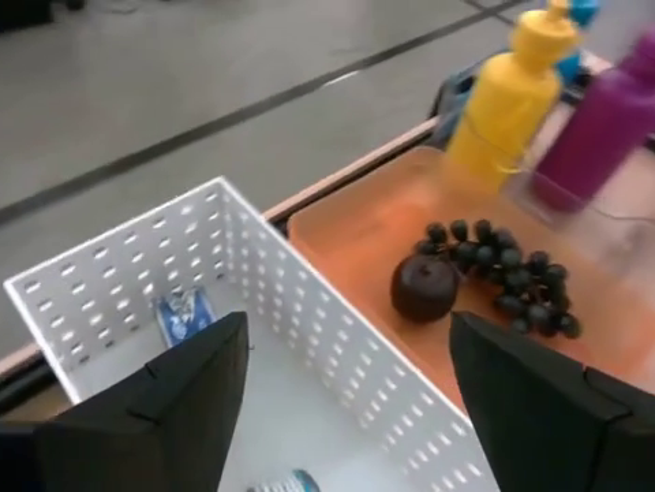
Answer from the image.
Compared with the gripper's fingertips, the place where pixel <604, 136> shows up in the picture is higher.
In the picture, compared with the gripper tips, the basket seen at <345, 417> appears lower.
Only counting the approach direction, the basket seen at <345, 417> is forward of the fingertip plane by 6.6 inches.
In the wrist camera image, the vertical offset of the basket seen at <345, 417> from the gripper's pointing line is 6.8 inches down.
